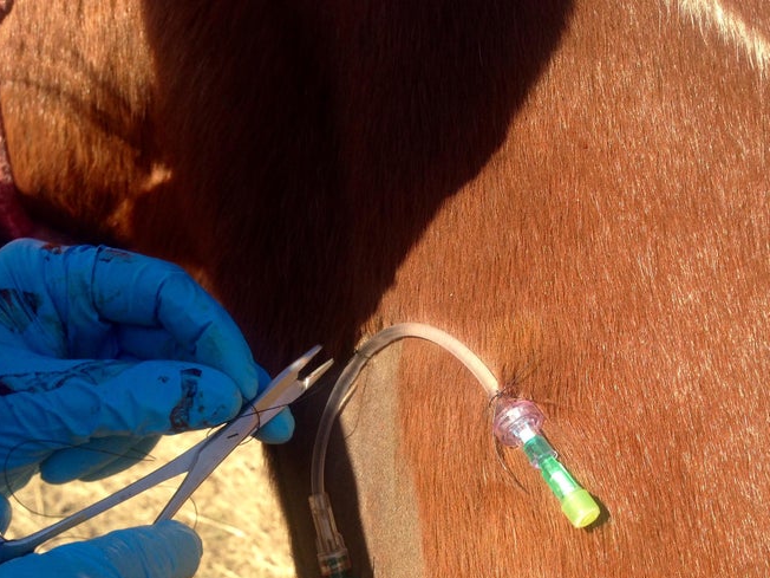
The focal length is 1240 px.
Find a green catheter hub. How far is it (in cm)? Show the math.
Position in the image: (542, 458)
Opposite edges: (498, 398), (592, 523)
Size in pixels = sqrt((592 - 498)^2 + (523 - 398)^2) = 156 px
Physical size: about 4.7 cm
Depth = focal length * physical size / size in pixels = 1240 * 4.7 / 156 = 37.4 cm
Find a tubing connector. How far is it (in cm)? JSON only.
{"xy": [334, 560], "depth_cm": 43.5}
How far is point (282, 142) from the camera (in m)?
0.43
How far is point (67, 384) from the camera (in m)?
0.41
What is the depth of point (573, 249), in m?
0.39
